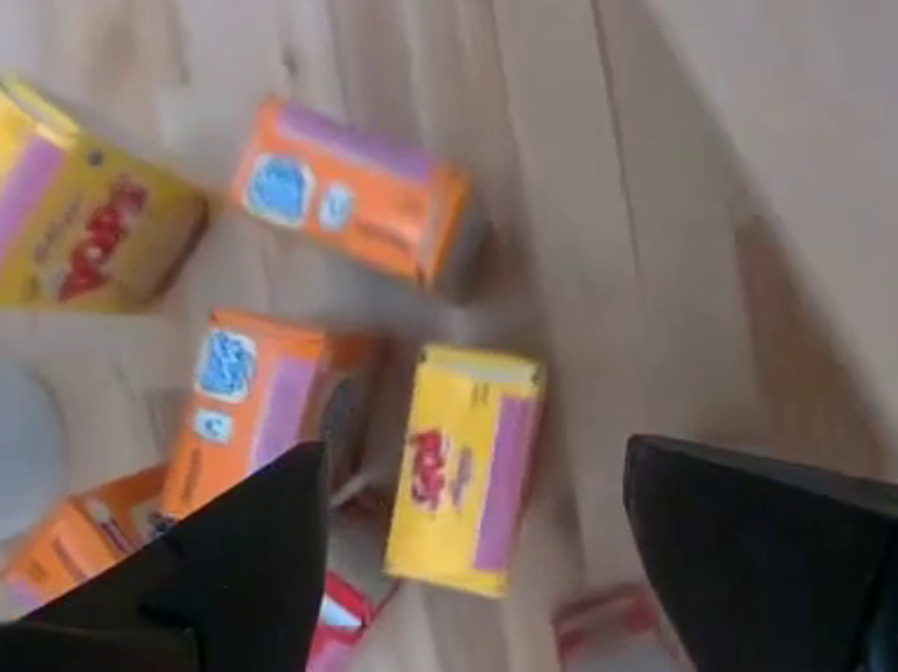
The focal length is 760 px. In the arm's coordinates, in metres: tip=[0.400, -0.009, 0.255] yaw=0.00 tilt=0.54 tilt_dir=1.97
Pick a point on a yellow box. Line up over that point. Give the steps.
Yellow box: at (465, 470)
Going straight down, the gripper lands at: (533, 463)
Gap right in the image ~ -0.020 m
Gap up in the image ~ -0.002 m
Image right, in the arm's axes = (cos(yaw), sin(yaw)) = (cos(0.00), sin(0.00)) = (1.000, 0.000)
Image up, in the arm's axes = (-sin(yaw), cos(yaw)) = (0.000, 1.000)
Move = gap right * image right + gap up * image up = -0.020 * (1.000, 0.000) + (-0.002) * (0.000, 1.000) = (-0.020, -0.002) m
Goal = tip + move = (0.400, -0.009) + (-0.020, -0.002) = (0.380, -0.011) m
Length of the move = sqrt((-0.020)**2 + (-0.002)**2) = 0.02010 m
Lined up to begin with (within 0.02 m)? 0.02010 >= 0.02, so no
